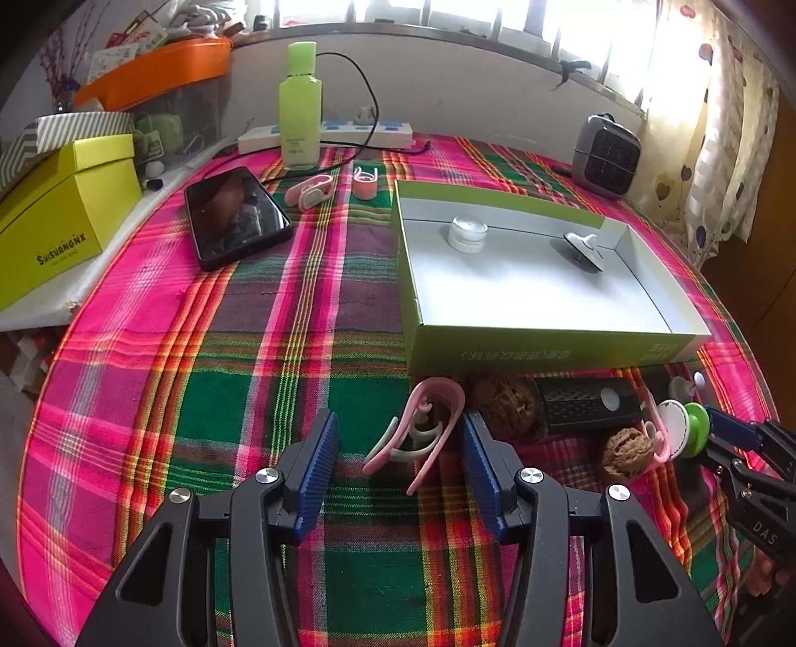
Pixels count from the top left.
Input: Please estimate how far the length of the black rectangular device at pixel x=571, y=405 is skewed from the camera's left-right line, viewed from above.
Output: roughly 0°
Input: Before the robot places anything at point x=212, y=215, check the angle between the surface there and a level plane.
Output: roughly 3°
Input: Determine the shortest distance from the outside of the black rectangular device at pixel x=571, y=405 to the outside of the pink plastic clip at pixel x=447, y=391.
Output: roughly 0.034 m
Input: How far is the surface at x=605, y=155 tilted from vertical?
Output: roughly 6°
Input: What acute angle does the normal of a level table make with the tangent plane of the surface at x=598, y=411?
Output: roughly 82°
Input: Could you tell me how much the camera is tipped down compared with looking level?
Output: roughly 49°
